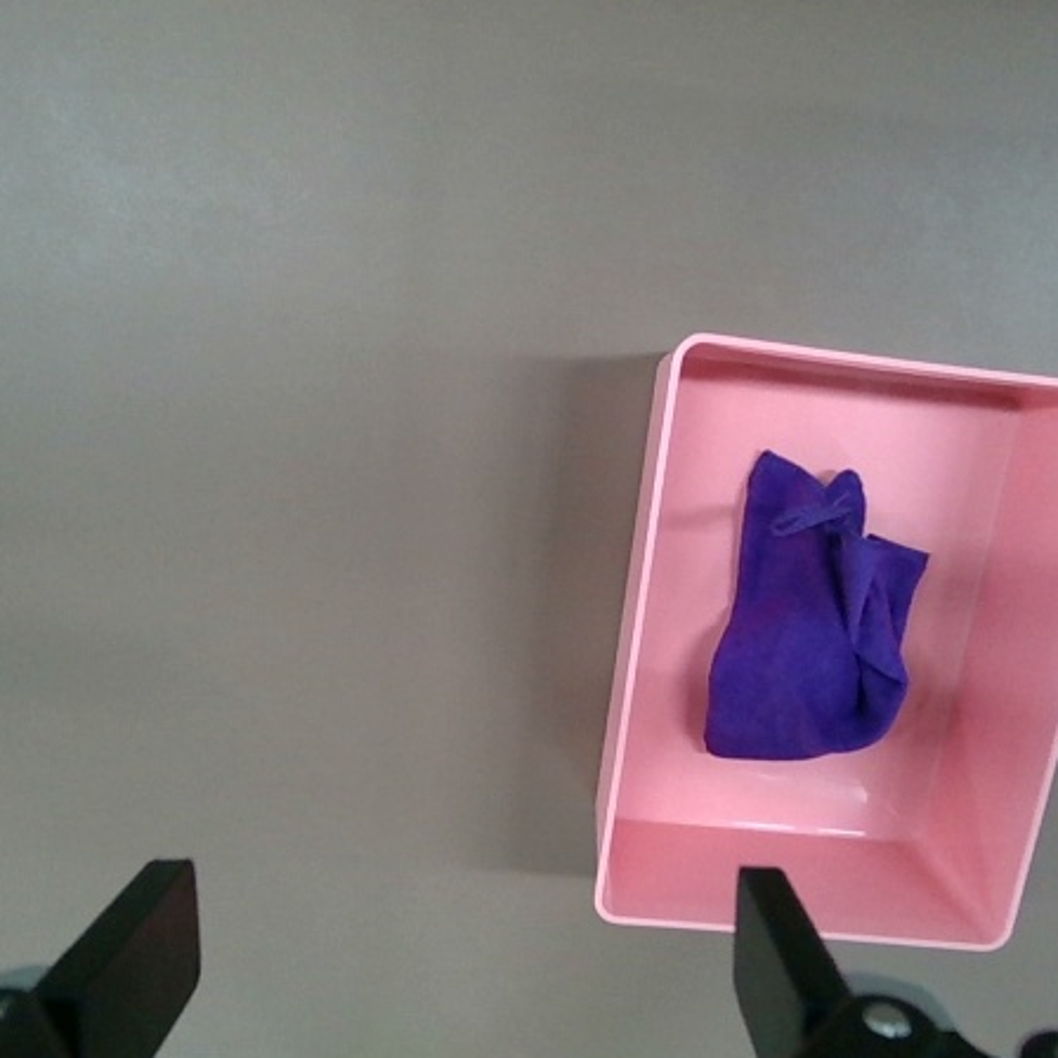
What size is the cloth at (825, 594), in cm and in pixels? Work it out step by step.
Actual size ≈ 17.9 cm
Opposite edges: (792, 759), (850, 470)
Apparent size = √((850 - 792)² + (759 - 470)²) = 295 px
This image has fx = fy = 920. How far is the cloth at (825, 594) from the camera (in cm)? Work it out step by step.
Distance = focal length · actual size / apparent size = 920 · 17.9 / 295 = 55.8 cm
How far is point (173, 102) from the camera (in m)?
0.50
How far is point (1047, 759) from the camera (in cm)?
50.0
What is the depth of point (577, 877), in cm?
61.4
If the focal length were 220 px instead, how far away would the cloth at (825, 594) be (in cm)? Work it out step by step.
Distance = focal length · actual size / apparent size = 220 · 17.9 / 295 = 13.3 cm
